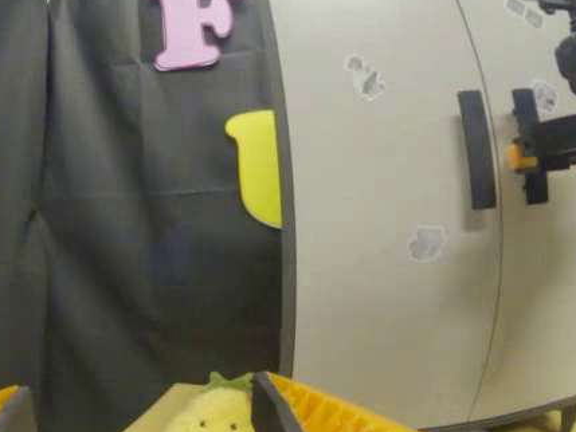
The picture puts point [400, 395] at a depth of 521 mm.
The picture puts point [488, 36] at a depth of 493 mm.
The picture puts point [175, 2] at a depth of 1130 mm.
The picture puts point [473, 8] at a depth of 495 mm.
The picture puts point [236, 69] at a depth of 1130 mm.
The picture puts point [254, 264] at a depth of 1116 mm.
